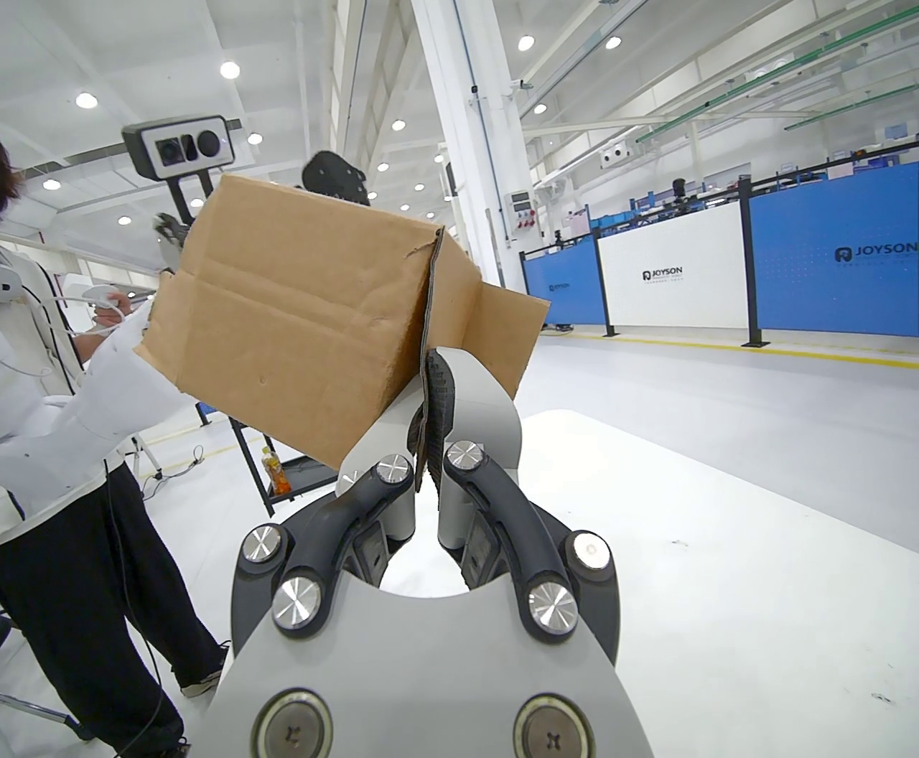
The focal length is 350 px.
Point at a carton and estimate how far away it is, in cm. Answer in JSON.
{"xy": [301, 309], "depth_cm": 11.8}
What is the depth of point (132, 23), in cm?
269.2
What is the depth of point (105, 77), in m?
3.058
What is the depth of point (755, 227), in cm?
215.3
